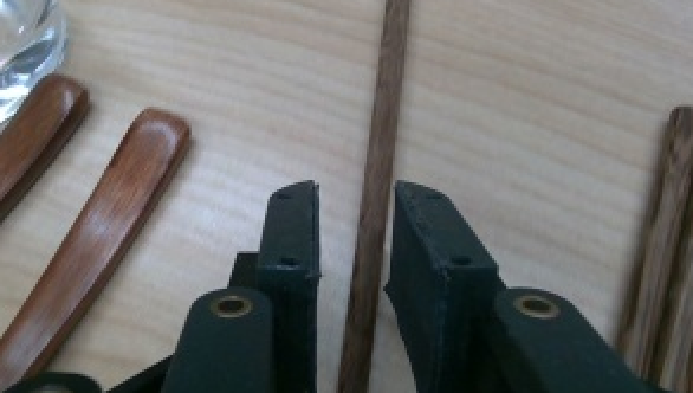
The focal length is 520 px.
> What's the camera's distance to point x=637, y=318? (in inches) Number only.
4.5
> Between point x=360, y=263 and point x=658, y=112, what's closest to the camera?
point x=360, y=263
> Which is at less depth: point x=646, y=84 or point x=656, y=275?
point x=656, y=275
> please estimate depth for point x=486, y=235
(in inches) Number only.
5.0
